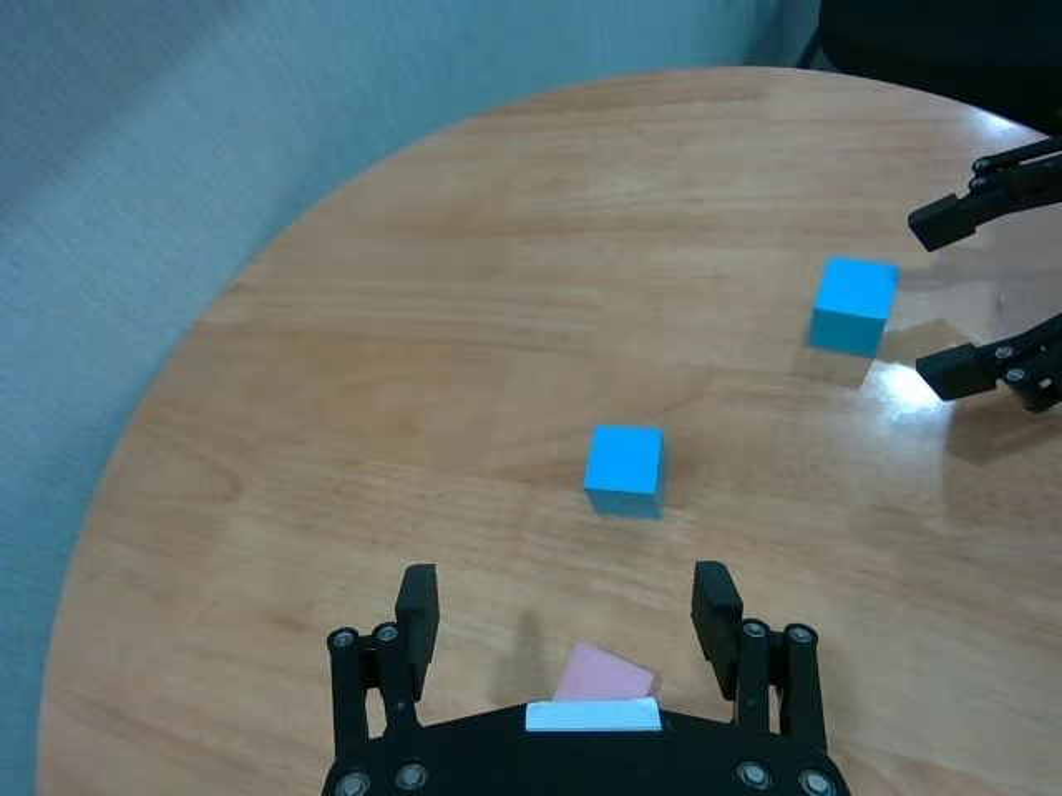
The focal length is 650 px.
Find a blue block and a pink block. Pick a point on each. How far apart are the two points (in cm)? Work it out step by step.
Blue block: at (624, 463), depth ≈ 27.5 cm
Pink block: at (594, 672), depth ≈ 23.7 cm
Offset in the image plane ≈ 7.5 cm
Depth offset = 27.5 - 23.7 = 3.8 cm
Straight-line distance = √(offset in the image plane² + depth offset²) = √(7.5² + 3.8²) = 8.4 cm
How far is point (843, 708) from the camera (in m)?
0.236
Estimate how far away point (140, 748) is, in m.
0.304
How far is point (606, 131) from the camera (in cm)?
42.7
